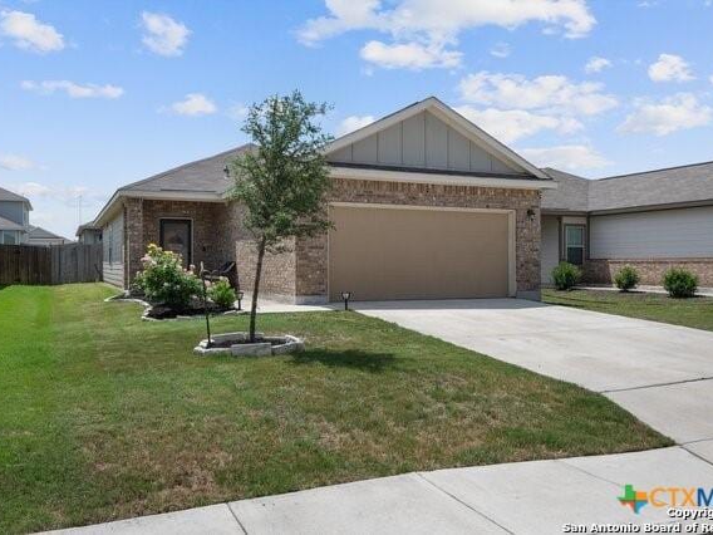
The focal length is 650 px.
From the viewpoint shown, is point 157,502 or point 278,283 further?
point 278,283

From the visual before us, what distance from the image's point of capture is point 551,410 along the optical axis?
6.65 m

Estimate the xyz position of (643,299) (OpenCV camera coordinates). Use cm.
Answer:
(881, 98, 1987)

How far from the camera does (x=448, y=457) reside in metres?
5.38

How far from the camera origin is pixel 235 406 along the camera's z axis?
6.36 metres

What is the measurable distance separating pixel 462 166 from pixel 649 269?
1090 cm

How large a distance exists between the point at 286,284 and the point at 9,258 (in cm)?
1944

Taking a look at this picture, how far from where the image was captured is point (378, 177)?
15268mm

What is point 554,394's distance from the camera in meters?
7.13

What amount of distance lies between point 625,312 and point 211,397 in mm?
12061

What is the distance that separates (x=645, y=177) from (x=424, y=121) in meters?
15.0

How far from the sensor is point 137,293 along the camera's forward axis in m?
17.3

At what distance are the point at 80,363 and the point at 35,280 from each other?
78.9ft

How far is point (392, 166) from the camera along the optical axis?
15.8m

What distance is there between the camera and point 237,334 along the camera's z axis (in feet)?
31.2

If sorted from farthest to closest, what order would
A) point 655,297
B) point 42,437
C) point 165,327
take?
1. point 655,297
2. point 165,327
3. point 42,437

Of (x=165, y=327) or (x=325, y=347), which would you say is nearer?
(x=325, y=347)

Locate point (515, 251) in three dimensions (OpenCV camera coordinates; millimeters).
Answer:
(4205, -417, 17179)

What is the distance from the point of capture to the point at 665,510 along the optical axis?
452cm

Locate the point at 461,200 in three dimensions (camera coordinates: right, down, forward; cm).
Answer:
(266, -170, 1647)

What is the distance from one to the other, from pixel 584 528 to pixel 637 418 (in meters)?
2.71

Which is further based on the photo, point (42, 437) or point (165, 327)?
point (165, 327)

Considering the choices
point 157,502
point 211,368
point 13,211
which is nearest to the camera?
point 157,502
